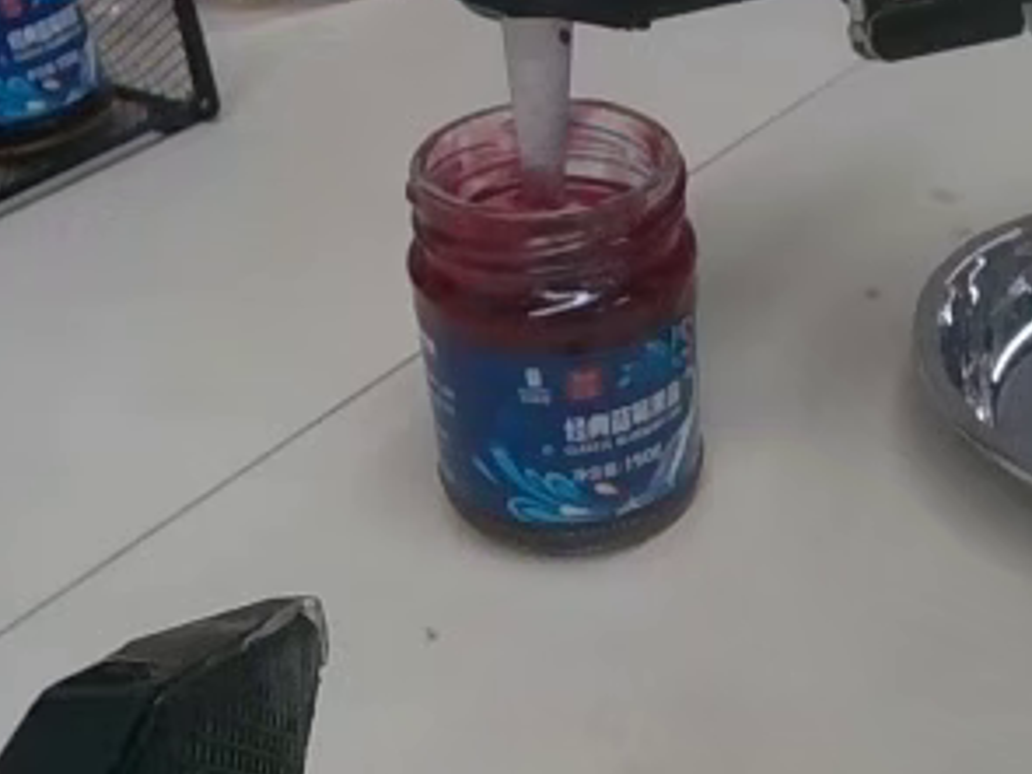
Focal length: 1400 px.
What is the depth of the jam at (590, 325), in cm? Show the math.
Actual size: about 5.2 cm
Endpoints: (420, 331), (692, 322)
Size in the image = sqrt((692 - 420)^2 + (331 - 322)^2) = 272 px
Distance from the camera = focal length * actual size / size in the image = 1400 * 5.2 / 272 = 26.8 cm
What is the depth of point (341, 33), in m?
0.535
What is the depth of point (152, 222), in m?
0.414
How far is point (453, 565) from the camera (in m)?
0.293
